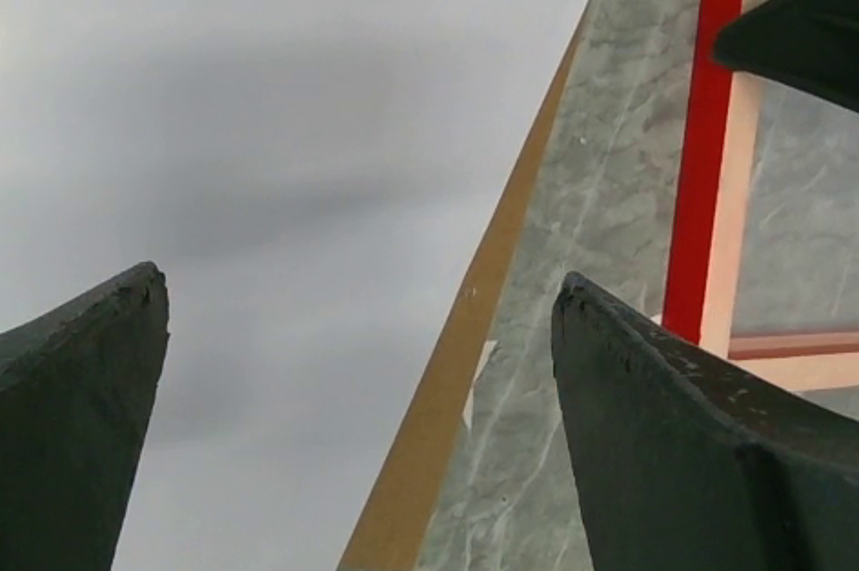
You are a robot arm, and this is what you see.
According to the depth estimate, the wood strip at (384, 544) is 265 mm from the camera.
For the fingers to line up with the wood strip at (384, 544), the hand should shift 4 mm right.
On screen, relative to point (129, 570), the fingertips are higher.
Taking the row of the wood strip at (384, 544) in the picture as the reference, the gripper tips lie above it.
